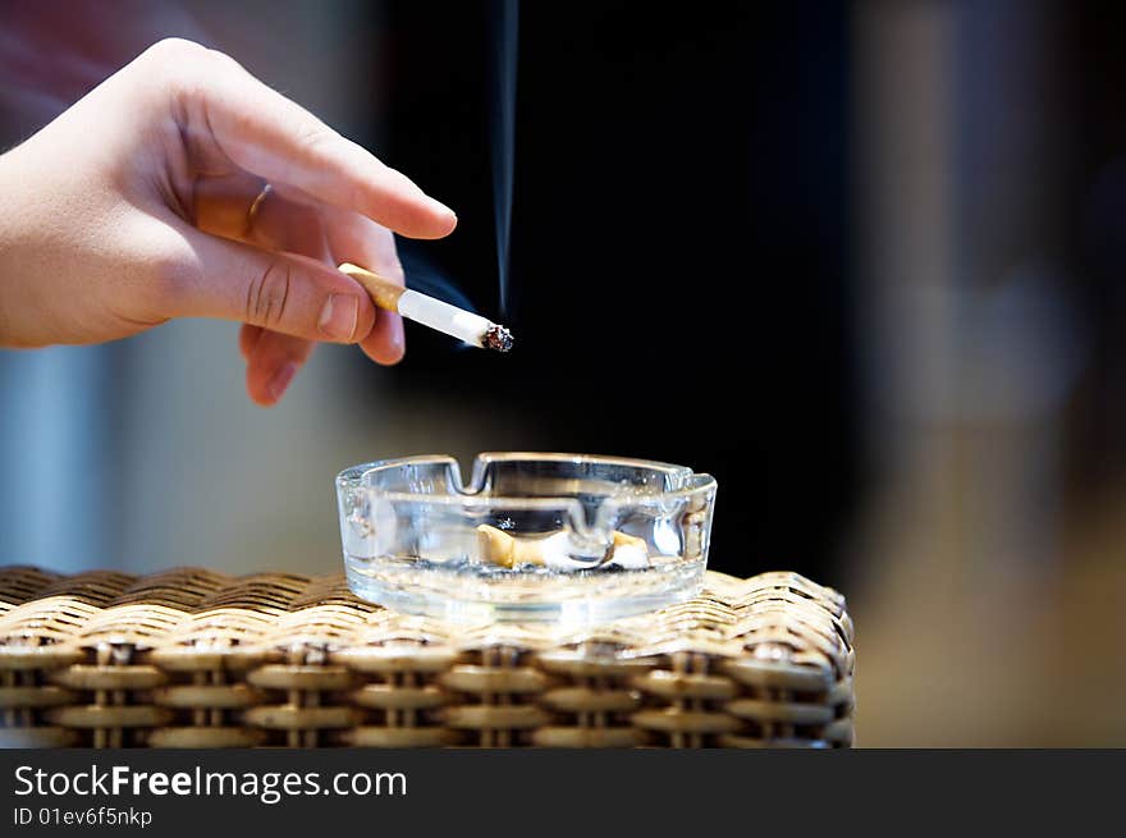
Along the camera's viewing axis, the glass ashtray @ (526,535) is 50.6cm out.
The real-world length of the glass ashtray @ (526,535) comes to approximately 10.4cm.
